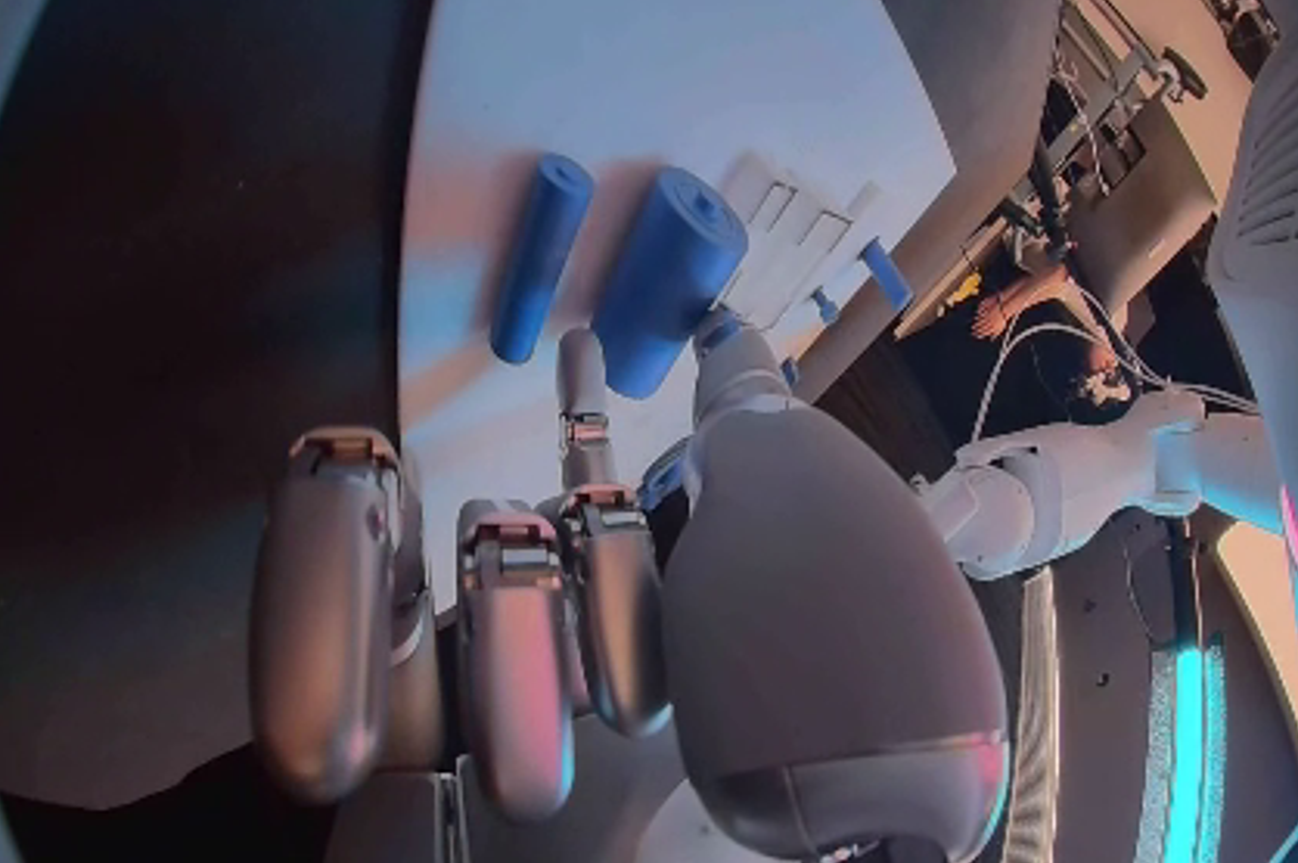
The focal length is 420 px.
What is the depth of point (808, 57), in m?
0.105
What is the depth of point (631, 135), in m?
0.097
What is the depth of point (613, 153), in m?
0.099
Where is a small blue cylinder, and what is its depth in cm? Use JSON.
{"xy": [557, 203], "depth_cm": 8.4}
